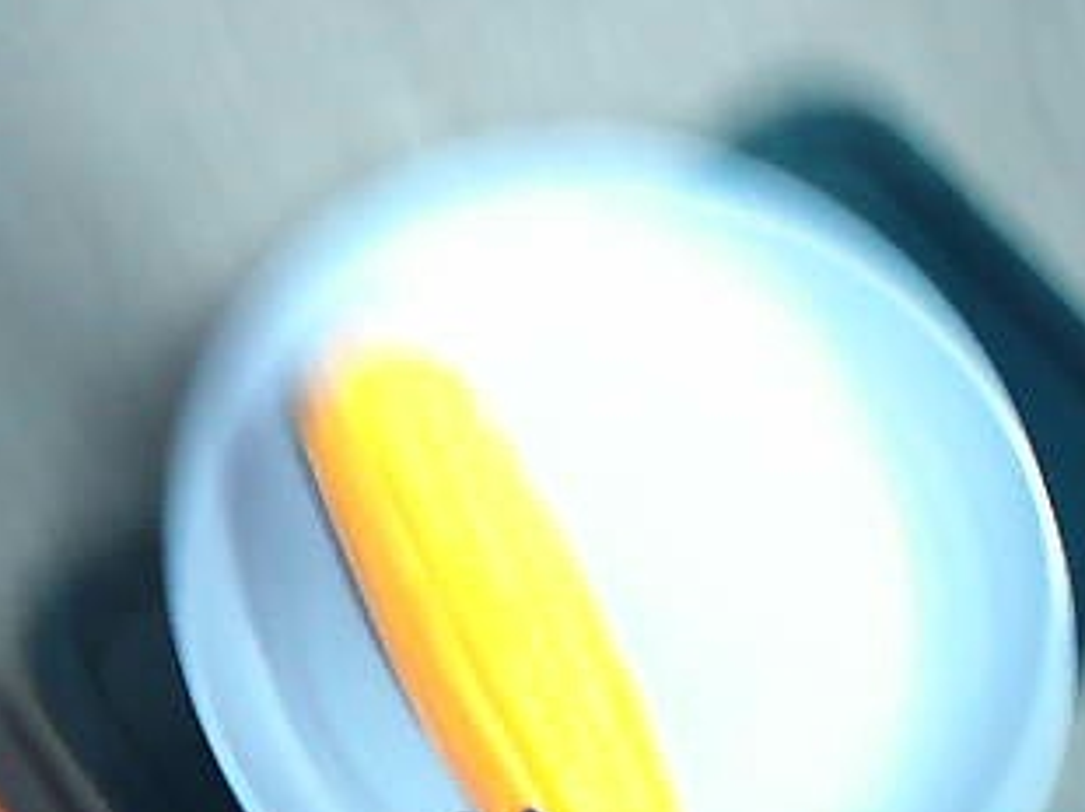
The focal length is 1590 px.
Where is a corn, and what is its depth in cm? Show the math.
Location: (495, 631)
Endpoints: (410, 697), (600, 608)
Apparent span = √((600 - 410)² + (697 - 608)²) = 210 px
Physical span ≈ 4.6 cm
Depth = focal length × physical span / apparent span = 1590 × 4.6 / 210 = 34.8 cm
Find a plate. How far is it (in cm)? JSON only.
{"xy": [862, 512], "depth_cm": 40.2}
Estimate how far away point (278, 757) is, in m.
0.352
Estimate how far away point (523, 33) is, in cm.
45.4
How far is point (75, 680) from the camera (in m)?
0.369
